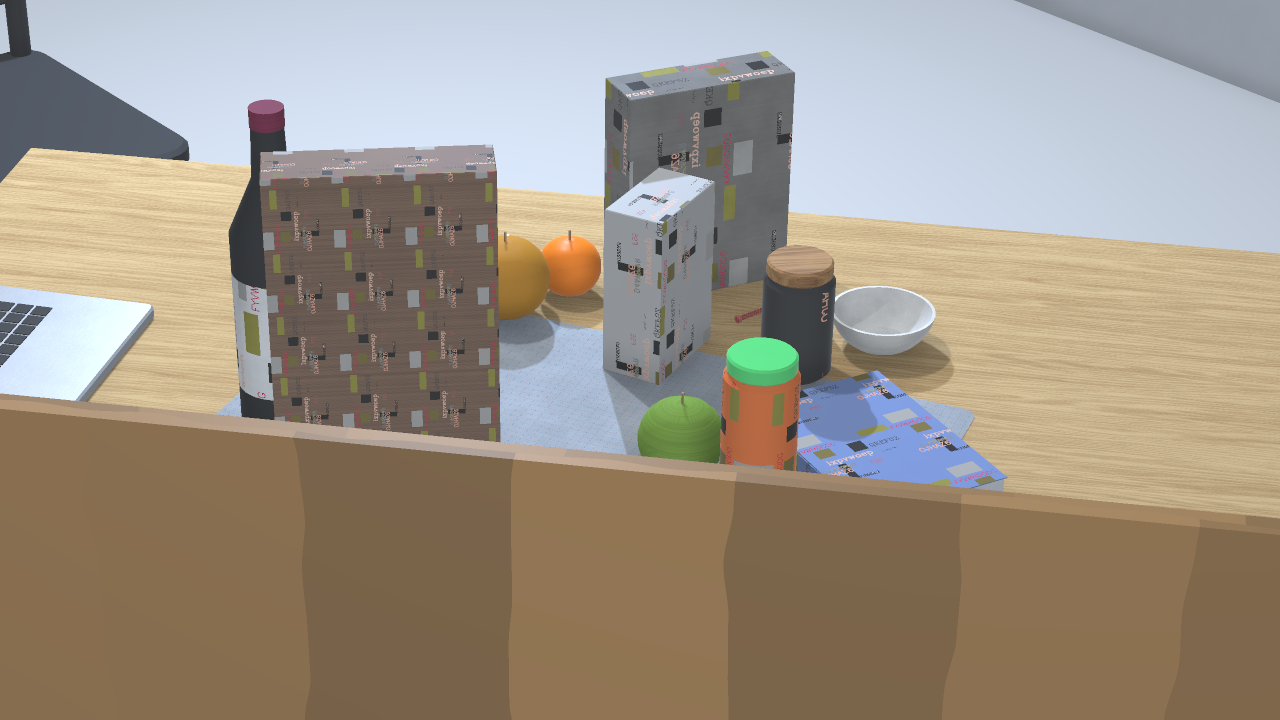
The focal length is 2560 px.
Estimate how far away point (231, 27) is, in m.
4.735
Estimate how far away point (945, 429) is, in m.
2.237
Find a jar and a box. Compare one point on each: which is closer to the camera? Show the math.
Jar: at (801, 306), depth ~ 229.0 cm
Box: at (384, 288), depth ~ 206.5 cm
Comparison: 206.5 < 229.0
Closer to the camera: box
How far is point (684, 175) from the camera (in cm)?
233.9
